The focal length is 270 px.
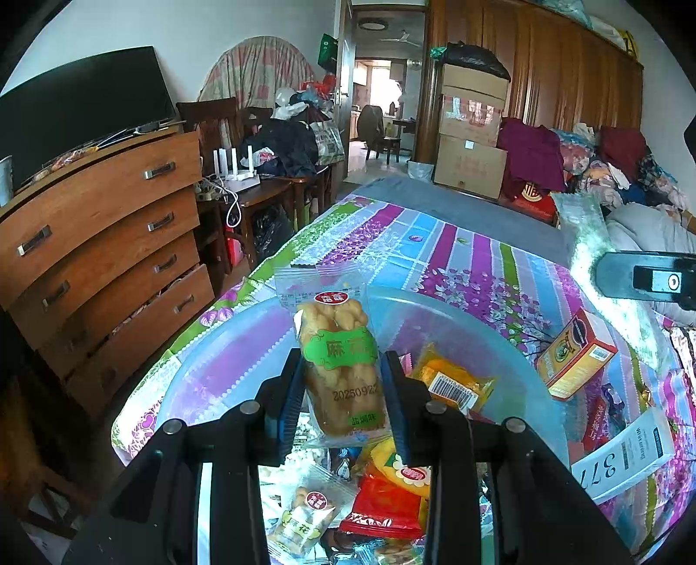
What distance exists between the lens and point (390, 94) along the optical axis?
139.88 inches

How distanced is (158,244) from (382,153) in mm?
3984

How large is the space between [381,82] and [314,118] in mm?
3066

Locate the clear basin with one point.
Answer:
[510,351]

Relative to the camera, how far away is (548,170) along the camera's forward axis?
1.13 metres

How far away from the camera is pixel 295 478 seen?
17.9cm

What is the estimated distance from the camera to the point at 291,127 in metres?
1.46

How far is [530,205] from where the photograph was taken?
1.35 metres

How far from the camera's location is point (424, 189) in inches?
42.70

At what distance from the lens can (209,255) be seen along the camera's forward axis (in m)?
1.28

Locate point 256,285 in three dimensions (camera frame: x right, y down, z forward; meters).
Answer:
(-0.167, -0.009, 0.481)

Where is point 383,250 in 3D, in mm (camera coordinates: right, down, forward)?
(87, -93, 619)

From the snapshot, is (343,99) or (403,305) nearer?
(403,305)

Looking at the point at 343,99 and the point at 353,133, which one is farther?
the point at 353,133

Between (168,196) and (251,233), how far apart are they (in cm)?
52.5

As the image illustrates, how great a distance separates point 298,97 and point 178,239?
138.7 cm

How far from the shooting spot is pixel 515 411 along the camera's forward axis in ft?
0.69

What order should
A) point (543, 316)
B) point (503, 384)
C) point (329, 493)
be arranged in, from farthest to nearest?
point (543, 316), point (503, 384), point (329, 493)
